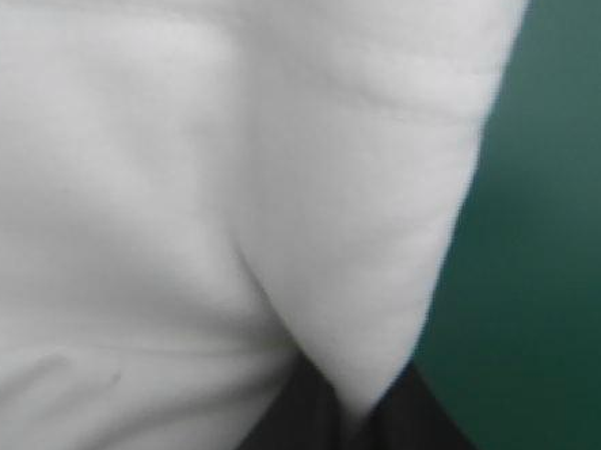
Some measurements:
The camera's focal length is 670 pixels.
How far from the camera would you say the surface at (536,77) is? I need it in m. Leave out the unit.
0.121
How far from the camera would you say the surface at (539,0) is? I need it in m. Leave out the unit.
0.117
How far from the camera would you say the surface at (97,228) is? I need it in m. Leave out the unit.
0.121
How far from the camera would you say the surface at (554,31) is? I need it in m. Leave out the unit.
0.118
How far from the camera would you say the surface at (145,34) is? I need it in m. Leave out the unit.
0.115
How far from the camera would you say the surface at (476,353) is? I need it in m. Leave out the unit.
0.143
